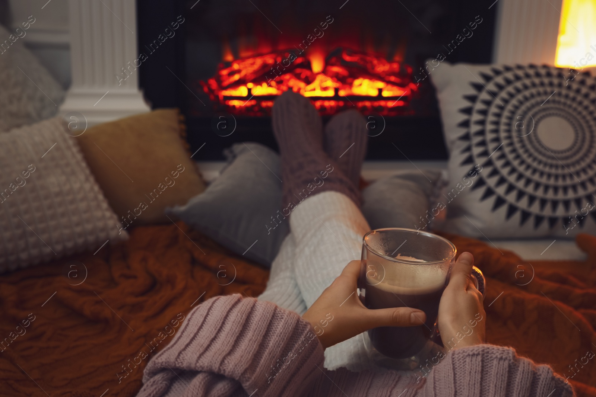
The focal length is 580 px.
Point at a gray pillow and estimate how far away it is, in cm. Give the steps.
Position in the image: (242, 204)
Endpoints: (235, 252), (251, 142)
Size in pixels = √((251 - 235)² + (252 - 142)²) = 111 px
True size ≈ 25.0 cm
Depth = focal length · true size / size in pixels = 580 · 25.0 / 111 = 130.6 cm
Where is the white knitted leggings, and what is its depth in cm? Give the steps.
Position in the image: (319, 262)
Endpoints: (317, 194), (328, 368)
Size in pixels = √((328 - 317)² + (368 - 194)²) = 174 px
True size ≈ 31.8 cm
Depth = focal length · true size / size in pixels = 580 · 31.8 / 174 = 106.0 cm
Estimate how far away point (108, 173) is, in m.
1.345
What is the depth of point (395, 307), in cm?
80.7
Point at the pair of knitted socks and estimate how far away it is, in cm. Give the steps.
Position in the image: (317, 149)
Endpoints: (283, 93), (358, 205)
Size in pixels = √((358 - 283)² + (205 - 93)²) = 135 px
True size ≈ 35.1 cm
Depth = focal length · true size / size in pixels = 580 · 35.1 / 135 = 150.8 cm
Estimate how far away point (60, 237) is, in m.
1.154
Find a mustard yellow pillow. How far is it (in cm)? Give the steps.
Position in the image: (142, 165)
Endpoints: (104, 123), (177, 204)
Size in pixels = √((177 - 104)² + (204 - 123)²) = 109 px
True size ≈ 26.6 cm
Depth = focal length · true size / size in pixels = 580 · 26.6 / 109 = 141.5 cm
